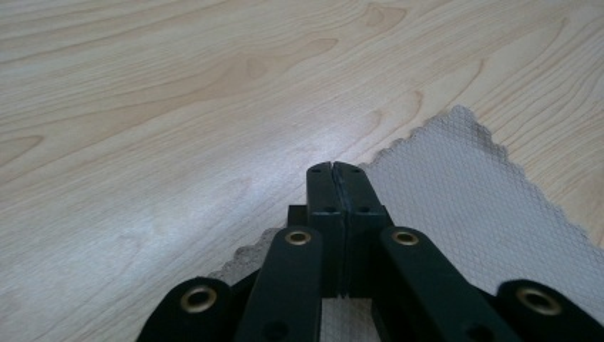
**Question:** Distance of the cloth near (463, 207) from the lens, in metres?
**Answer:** ~0.146 metres.

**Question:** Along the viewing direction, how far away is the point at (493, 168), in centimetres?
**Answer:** ~16.6 centimetres.

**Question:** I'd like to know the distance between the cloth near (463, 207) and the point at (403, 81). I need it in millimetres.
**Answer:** ~84 millimetres.

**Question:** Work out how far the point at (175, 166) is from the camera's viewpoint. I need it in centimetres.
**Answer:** ~13.9 centimetres.

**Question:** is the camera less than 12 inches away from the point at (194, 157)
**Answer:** Yes.

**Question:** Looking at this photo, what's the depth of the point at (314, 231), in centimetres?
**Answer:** ~7.7 centimetres.

